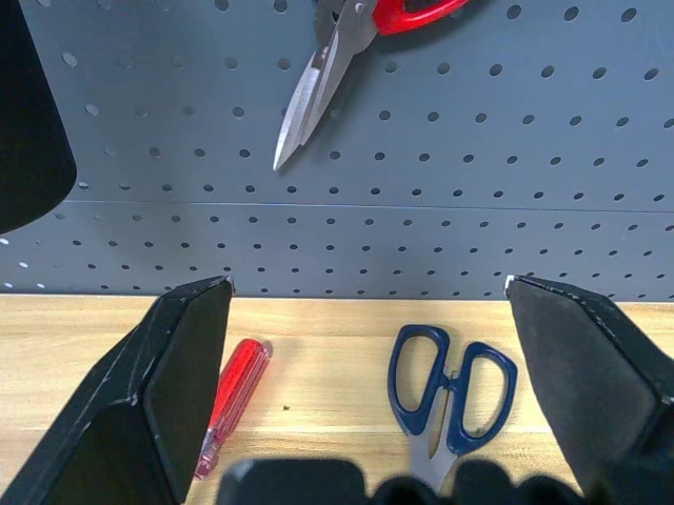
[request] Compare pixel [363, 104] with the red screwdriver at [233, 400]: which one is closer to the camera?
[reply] pixel [363, 104]
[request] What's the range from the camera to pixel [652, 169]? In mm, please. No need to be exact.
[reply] 249 mm
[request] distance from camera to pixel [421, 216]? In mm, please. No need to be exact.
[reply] 276 mm
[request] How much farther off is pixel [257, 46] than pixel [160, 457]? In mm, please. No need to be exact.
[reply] 128 mm
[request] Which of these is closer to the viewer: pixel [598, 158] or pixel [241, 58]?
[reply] pixel [241, 58]
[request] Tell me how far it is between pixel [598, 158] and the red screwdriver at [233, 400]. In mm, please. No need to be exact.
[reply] 267 mm
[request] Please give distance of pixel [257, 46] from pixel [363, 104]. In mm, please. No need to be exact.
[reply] 59 mm
